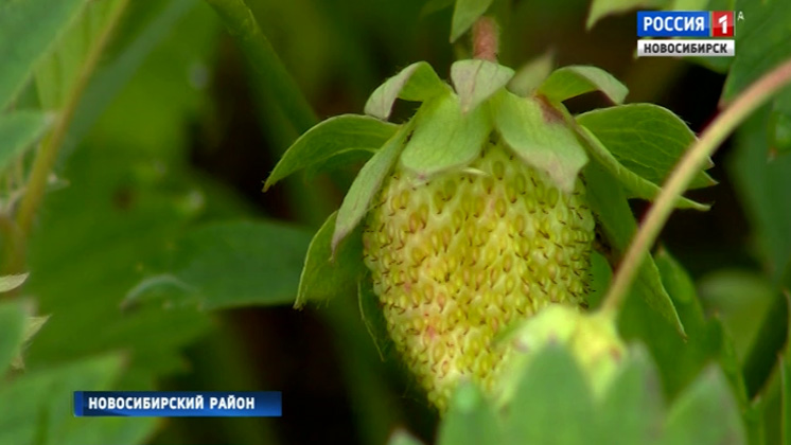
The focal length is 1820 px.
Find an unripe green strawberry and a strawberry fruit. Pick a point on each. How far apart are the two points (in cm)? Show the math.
Unripe green strawberry: at (472, 262), depth ≈ 17.5 cm
Strawberry fruit: at (457, 216), depth ≈ 17.6 cm
Gap across the image ≈ 0.5 cm
Depth gap = 17.6 - 17.5 = 0.1 cm
Straight-line distance = √(gap across the image² + depth gap²) = √(0.5² + 0.1²) = 0.5 cm
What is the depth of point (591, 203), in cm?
18.4
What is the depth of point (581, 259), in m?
0.182
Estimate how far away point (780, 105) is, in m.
0.199
